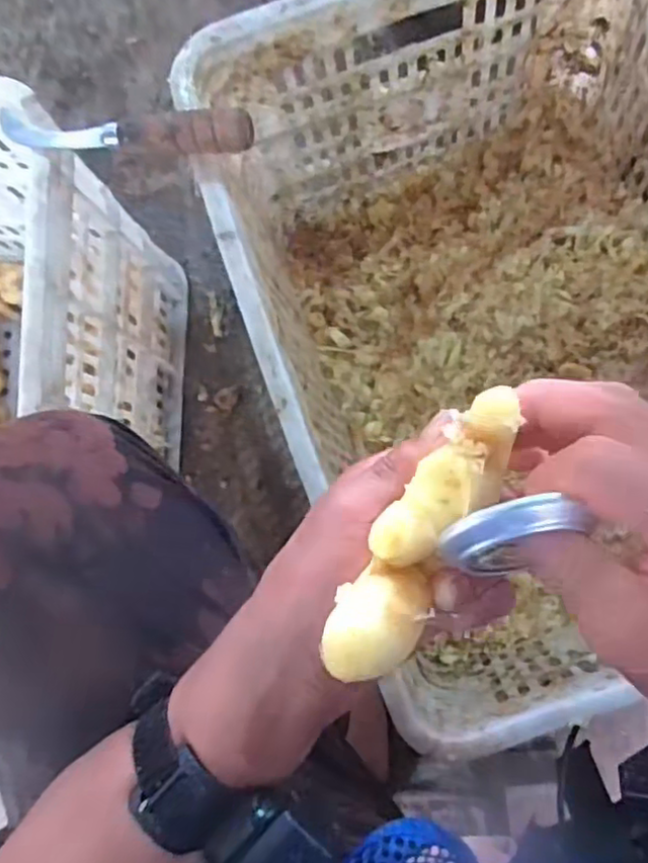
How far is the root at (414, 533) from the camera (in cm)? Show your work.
Opposite edges: (504, 386), (342, 681)
Physical size parallel to the image plane ≈ 12.6 cm
Apparent size = sqrt((504 - 342)^2 + (681 - 386)^2) = 337 px
Focal length ≈ 660 px
Depth = focal length * physical size / apparent size = 660 * 12.6 / 337 = 24.7 cm
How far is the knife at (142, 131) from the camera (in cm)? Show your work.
Opposite edges: (4, 133), (253, 131)
Physical size parallel to the image plane ≈ 17.0 cm
Apparent size = sqrt((253 - 4)^2 + (133 - 131)^2) = 249 px
Depth = focal length * physical size / apparent size = 660 * 17.0 / 249 = 45.1 cm
